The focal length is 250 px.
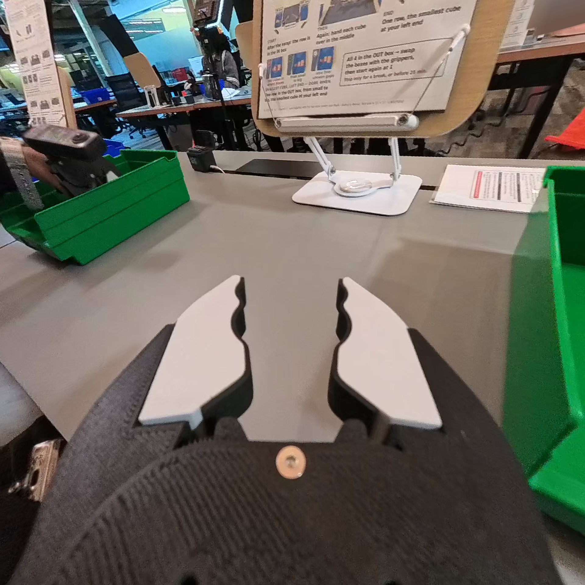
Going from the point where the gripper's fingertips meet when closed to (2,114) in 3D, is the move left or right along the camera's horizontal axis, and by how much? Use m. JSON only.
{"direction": "left", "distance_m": 4.567}

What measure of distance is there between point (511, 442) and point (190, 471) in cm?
20.9

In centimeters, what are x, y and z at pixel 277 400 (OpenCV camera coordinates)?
(-1.4, 9.9, 22.4)

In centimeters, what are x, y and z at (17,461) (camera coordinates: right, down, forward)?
(-32.4, 19.9, 28.9)

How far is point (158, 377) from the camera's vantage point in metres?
0.072

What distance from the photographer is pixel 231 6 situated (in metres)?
1.628

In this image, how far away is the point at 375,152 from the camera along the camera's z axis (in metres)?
2.152

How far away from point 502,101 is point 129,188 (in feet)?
15.805

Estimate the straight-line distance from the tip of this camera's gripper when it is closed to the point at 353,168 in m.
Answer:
0.546

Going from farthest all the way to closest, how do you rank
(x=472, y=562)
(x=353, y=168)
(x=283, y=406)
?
(x=353, y=168)
(x=283, y=406)
(x=472, y=562)

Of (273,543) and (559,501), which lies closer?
(273,543)

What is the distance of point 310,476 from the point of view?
48 mm

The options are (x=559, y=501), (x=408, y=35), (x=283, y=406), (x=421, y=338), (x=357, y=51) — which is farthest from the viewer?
(x=357, y=51)

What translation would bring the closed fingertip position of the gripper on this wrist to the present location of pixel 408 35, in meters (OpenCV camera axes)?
(0.136, -0.294, 0.142)

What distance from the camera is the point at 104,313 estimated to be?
0.341 meters

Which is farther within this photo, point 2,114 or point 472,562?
point 2,114

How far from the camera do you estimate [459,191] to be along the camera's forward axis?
1.438 feet

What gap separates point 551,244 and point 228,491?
24.3cm

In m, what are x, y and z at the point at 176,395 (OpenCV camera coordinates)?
(-0.032, 0.028, 0.067)

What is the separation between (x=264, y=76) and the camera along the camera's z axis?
1.289ft

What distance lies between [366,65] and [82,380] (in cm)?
50.8

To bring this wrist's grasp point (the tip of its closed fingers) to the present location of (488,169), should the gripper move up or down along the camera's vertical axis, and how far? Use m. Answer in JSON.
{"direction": "up", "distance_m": 0.234}

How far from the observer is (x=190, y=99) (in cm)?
212.6

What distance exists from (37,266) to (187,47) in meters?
6.852

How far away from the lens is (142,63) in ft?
6.844

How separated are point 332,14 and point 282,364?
44.6cm

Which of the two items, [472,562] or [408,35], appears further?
[408,35]
